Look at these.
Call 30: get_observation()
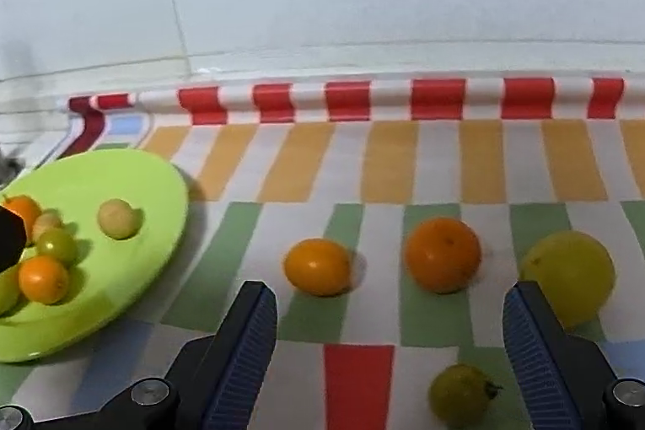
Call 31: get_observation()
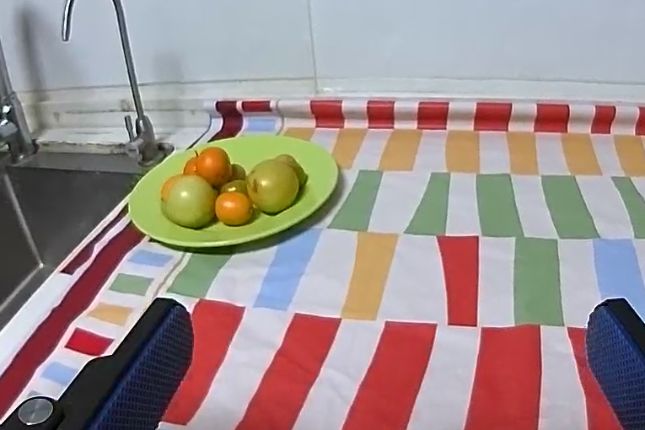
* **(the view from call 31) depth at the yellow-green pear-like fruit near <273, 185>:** 47cm.
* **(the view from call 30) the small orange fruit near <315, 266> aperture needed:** 4cm.
